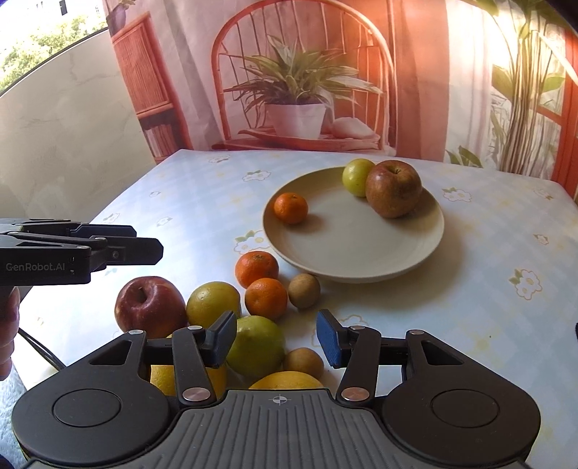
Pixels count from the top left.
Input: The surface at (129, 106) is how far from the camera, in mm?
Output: Around 795 millimetres.
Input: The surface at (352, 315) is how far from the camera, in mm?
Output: Around 215 millimetres.
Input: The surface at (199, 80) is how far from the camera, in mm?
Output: Around 549 millimetres.
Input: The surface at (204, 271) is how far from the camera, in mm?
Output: Around 285 millimetres.
